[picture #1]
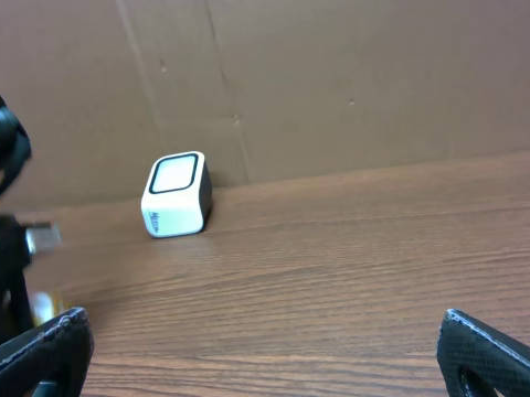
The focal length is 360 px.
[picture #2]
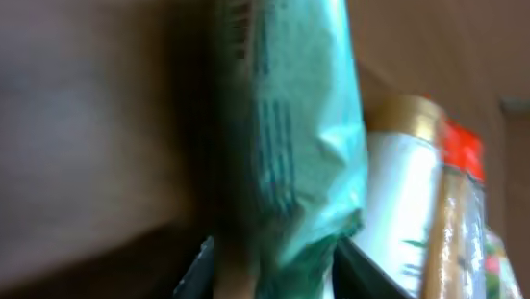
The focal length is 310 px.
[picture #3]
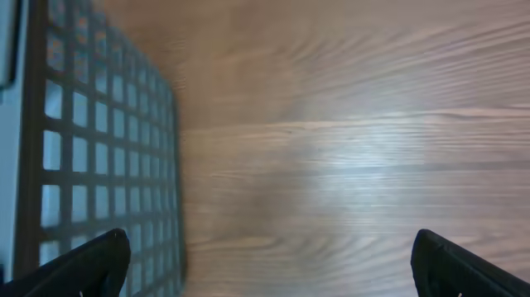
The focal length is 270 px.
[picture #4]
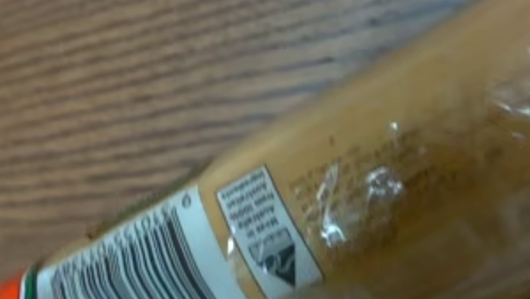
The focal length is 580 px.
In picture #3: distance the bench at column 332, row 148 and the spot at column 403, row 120 Roughly 0.103m.
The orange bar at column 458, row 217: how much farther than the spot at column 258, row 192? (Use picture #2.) That's about 0.181m.
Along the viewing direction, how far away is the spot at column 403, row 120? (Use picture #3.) Its depth is about 0.362m.
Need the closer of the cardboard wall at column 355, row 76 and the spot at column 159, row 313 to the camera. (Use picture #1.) The spot at column 159, row 313 is in front.
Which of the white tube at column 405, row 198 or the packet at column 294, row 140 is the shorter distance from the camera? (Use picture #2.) Going with the packet.
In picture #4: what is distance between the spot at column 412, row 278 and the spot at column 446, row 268 Best guess: 0.006m.
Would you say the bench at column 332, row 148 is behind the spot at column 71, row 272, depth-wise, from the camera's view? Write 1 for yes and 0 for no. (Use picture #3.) 1
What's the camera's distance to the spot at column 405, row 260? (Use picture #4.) Looks like 0.106m.
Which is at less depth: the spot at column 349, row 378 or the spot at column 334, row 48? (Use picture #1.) That's the spot at column 349, row 378.
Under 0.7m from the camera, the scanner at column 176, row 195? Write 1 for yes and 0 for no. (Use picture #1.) 1
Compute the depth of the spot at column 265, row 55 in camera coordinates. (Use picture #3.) Somewhere near 0.409m.
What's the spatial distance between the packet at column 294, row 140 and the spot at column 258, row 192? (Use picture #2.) Around 0.018m.
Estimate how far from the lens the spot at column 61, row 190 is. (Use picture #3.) The spot at column 61, row 190 sits about 0.177m away.
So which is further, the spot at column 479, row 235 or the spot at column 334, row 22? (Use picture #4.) The more distant is the spot at column 334, row 22.
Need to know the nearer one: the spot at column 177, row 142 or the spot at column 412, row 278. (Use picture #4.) The spot at column 412, row 278 is closer.
